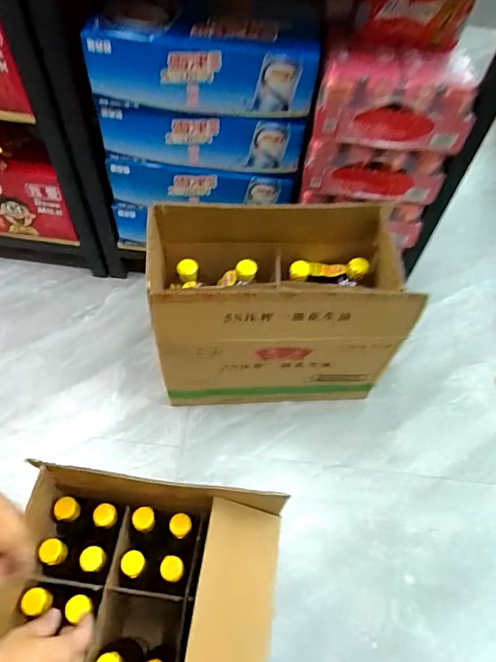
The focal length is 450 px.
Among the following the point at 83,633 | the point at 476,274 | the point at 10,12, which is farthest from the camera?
the point at 476,274

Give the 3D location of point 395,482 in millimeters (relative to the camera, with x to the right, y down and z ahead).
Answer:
(321, 331, 974)

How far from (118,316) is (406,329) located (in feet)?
2.401

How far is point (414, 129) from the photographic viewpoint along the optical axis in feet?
2.576

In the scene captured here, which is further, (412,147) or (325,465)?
(325,465)

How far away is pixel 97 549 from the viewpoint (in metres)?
0.667

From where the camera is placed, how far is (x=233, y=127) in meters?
0.852

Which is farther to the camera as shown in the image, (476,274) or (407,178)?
(476,274)

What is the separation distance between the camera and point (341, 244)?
0.975 metres

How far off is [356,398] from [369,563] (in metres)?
0.349

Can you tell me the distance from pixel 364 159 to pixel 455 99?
6.74 inches

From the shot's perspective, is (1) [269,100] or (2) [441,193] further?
(2) [441,193]

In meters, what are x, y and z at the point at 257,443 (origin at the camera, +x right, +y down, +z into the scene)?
(0.022, 0.253, 1.002)

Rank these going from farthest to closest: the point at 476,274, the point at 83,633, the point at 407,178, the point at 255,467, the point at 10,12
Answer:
the point at 476,274 > the point at 255,467 > the point at 407,178 > the point at 10,12 > the point at 83,633

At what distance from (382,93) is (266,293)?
1.266 feet

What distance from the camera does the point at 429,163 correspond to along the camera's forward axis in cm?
83.4

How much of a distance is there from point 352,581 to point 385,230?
2.300ft

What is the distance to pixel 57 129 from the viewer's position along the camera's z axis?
90.0 cm

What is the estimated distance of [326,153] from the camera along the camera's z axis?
845mm

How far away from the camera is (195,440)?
3.261 ft

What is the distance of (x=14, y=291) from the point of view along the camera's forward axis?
1.203 metres

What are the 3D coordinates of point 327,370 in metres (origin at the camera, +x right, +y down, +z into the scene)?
(0.168, 0.083, 0.940)

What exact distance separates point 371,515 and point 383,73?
0.836m
